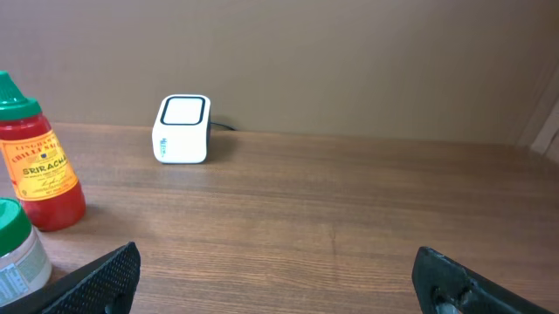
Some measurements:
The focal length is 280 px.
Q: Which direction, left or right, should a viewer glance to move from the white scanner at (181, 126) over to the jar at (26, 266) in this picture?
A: left
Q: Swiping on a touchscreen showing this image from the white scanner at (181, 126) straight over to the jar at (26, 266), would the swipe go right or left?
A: left
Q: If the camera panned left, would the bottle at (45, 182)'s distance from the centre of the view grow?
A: no
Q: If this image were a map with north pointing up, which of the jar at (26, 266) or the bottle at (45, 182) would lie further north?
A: the bottle
